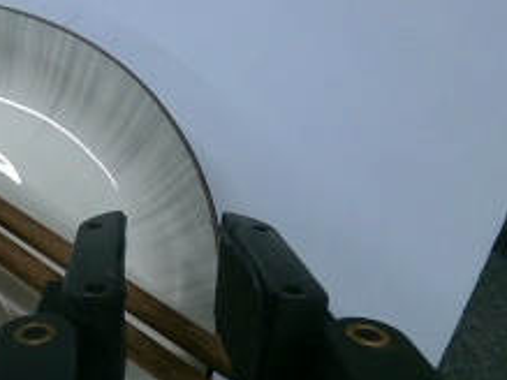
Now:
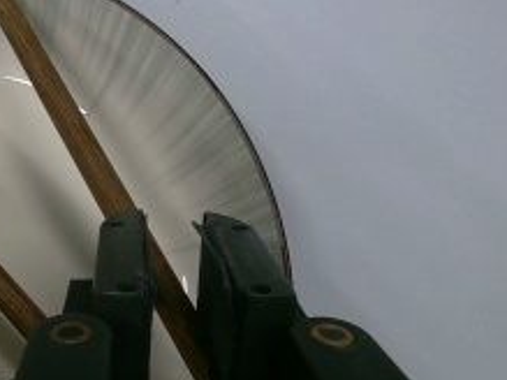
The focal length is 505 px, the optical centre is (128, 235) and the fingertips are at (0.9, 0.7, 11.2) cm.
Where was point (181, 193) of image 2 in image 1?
[135, 202]
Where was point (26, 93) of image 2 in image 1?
out of view
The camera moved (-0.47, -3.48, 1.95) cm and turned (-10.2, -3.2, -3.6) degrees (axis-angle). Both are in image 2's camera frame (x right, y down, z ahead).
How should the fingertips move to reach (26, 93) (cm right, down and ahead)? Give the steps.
Match in image 1: out of view, so can't triangulate
Depth ≈ 14.2 cm
Right of the camera = (x - centre x) * depth / focal length = (26 - 128) * 14.2 / 505 = -2.9 cm
Down from the camera = (y - centre y) * depth / focal length = (93 - 235) * 14.2 / 505 = -4.0 cm
Offset = (right, down, depth) - fingertips = (-2.9, -4.0, 14.2) - (0.9, 0.7, 11.2) = (-3.8, -4.7, 3.0) cm
Would closing now pinch that exact spot? no
